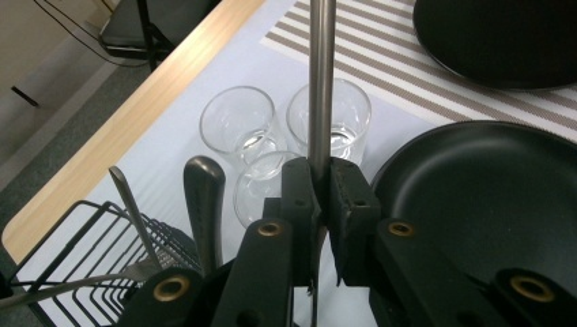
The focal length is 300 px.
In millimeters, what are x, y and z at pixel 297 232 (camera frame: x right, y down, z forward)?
(2, 18, 80)

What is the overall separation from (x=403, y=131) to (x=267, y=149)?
15.3 centimetres

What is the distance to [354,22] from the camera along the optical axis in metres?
0.401

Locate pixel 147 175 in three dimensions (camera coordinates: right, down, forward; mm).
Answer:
(-178, 14, 370)

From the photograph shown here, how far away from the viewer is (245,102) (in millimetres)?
297

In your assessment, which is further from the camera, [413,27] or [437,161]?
[413,27]

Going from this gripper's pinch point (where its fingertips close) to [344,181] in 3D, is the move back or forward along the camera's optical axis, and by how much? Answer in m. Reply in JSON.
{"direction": "back", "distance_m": 0.021}

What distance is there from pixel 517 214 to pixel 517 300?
0.841ft

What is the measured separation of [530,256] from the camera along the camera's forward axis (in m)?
0.241

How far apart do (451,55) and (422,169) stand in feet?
0.506

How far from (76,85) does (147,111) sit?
1.355 meters

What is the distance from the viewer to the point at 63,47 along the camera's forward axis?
157.8 cm

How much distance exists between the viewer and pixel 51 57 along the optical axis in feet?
5.146

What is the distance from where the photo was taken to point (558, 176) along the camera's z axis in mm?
255

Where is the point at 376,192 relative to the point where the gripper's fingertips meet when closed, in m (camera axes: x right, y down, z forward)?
(0.070, 0.019, 0.157)

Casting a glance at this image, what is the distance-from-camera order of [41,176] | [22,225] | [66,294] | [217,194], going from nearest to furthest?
[217,194], [66,294], [22,225], [41,176]

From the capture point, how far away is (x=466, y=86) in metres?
0.332

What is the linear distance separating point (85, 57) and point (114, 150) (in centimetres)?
145.5

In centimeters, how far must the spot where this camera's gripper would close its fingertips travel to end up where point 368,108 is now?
16.4

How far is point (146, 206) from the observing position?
1.156ft

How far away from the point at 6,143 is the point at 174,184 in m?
1.606

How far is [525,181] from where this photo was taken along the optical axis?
262 mm

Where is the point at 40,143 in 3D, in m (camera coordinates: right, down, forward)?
(-1.150, -0.093, 1.353)

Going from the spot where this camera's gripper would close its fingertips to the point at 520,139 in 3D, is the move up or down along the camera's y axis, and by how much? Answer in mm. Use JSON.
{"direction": "up", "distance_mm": 29}

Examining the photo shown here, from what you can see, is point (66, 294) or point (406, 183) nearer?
point (406, 183)

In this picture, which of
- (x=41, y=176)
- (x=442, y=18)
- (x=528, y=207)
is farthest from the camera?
(x=41, y=176)

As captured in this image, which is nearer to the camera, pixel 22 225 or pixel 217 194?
pixel 217 194
